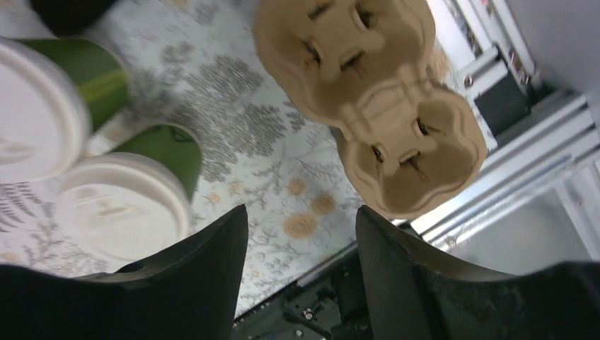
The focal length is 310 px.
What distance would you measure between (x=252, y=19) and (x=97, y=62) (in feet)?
0.408

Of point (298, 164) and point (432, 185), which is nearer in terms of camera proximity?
point (432, 185)

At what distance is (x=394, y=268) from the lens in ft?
0.281

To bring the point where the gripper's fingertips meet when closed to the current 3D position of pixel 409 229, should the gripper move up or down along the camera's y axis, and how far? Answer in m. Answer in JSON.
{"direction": "down", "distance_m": 0.051}

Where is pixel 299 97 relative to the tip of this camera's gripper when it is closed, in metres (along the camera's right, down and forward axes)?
(-0.002, -0.073, 0.069)

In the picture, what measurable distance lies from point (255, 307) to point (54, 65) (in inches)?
14.58

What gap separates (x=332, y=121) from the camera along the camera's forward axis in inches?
8.88

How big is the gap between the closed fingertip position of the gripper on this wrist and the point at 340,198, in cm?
20.8

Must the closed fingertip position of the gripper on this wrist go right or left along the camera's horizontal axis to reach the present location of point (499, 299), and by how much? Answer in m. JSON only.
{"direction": "right", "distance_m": 0.030}

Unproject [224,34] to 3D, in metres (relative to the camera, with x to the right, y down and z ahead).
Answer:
(-0.068, -0.120, 0.263)

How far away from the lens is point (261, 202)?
349 mm

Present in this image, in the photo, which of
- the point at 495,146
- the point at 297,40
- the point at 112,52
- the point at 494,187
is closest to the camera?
the point at 297,40

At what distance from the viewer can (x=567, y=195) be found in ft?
1.196

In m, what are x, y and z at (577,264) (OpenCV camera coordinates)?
(0.030, 0.010, 0.034)

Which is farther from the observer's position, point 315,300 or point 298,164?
point 315,300

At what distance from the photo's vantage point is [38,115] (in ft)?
0.566

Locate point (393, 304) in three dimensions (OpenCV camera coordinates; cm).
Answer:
(2.6, 3.8, 8.7)

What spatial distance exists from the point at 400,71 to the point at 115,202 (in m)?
0.211

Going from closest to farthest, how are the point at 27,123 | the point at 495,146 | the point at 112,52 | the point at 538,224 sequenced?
1. the point at 27,123
2. the point at 112,52
3. the point at 495,146
4. the point at 538,224

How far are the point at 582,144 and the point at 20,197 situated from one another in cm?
61.8

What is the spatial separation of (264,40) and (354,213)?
0.229 m

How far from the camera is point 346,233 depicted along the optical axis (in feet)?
1.240

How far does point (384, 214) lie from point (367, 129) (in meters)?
0.082

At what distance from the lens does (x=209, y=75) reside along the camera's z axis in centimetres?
27.9

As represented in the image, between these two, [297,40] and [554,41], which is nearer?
[297,40]

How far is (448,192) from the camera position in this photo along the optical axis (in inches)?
10.16

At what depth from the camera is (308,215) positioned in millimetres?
362
